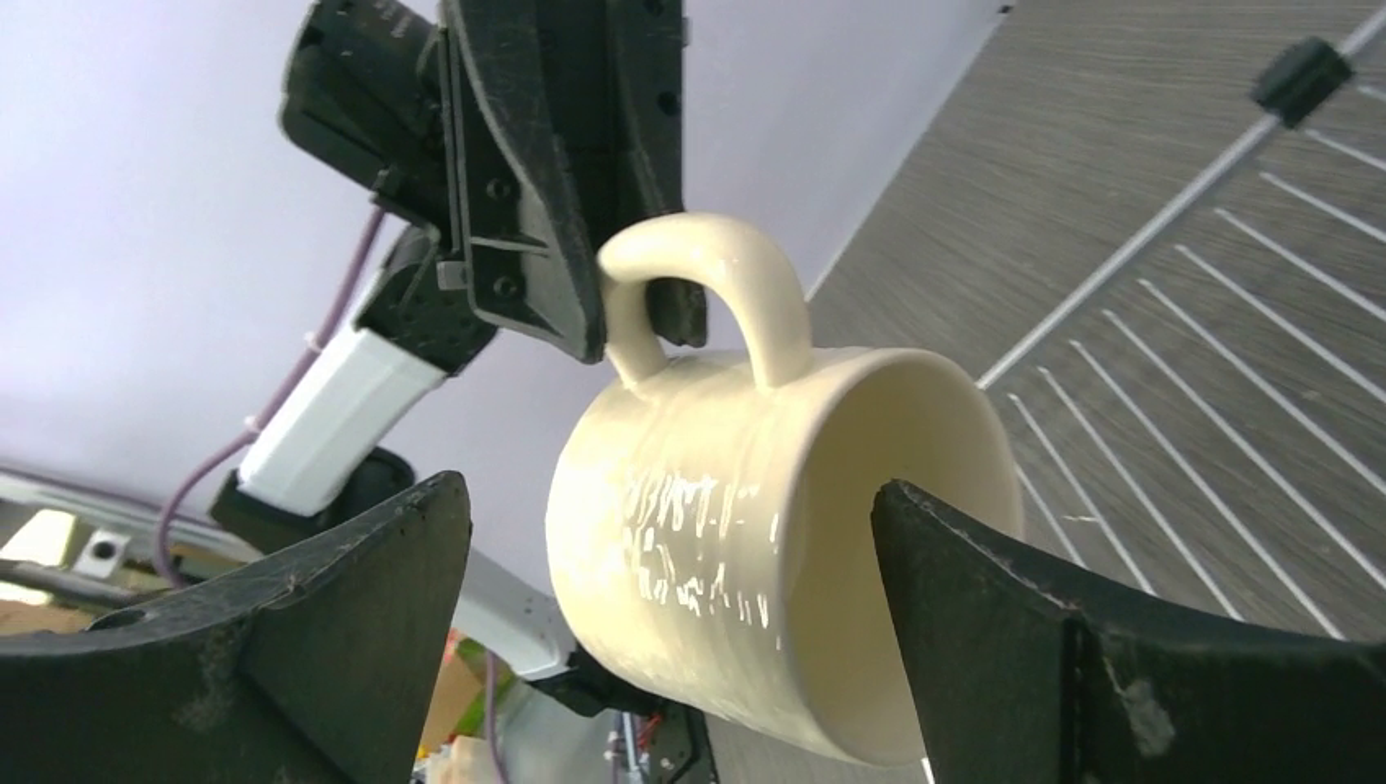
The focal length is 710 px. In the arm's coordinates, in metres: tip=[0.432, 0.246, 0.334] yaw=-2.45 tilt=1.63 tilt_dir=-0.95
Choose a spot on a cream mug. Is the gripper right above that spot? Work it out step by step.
Cream mug: pixel (734, 453)
Spot straight below the gripper: (680, 491)
Offset right in the picture ≈ 0.016 m
Offset up in the picture ≈ 0.001 m
Picture right, in the arm's axes = (cos(yaw), sin(yaw)) = (cos(-2.45), sin(-2.45)) = (-0.770, -0.638)
Picture up, in the arm's axes = (-sin(yaw), cos(yaw)) = (0.638, -0.770)
Move = offset right × picture right + offset up × picture up = 0.016 × (-0.770, -0.638) + 0.001 × (0.638, -0.770) = (-0.012, -0.011) m
Target = tip + move = (0.432, 0.246) + (-0.012, -0.011) = (0.420, 0.235) m
Distance to move = √((-0.012)² + (-0.011)²) = 0.016 m
Lined up (within 0.02 m)? 0.016 < 0.02, so yes
